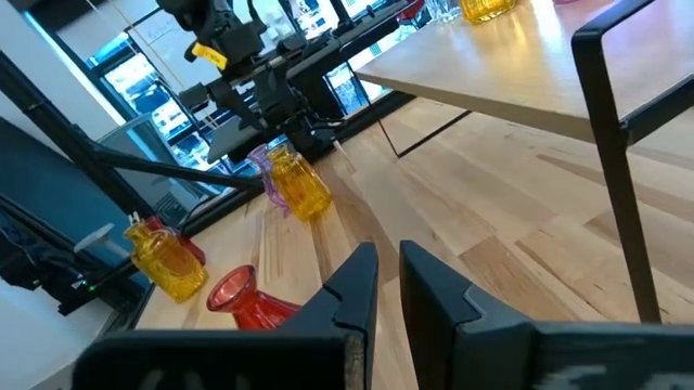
1. Would the red vase seen at [261, 312] need a longer hook than the yellow vase seen at [159, 256] to pull it in to the camera?
1) yes
2) no
2) no
2. If a second camera were placed far out along the first camera's view direction, facing back at it, which object would it see as closer, the red vase seen at [261, 312] or the yellow vase seen at [159, 256]?
1) the red vase
2) the yellow vase
2) the yellow vase
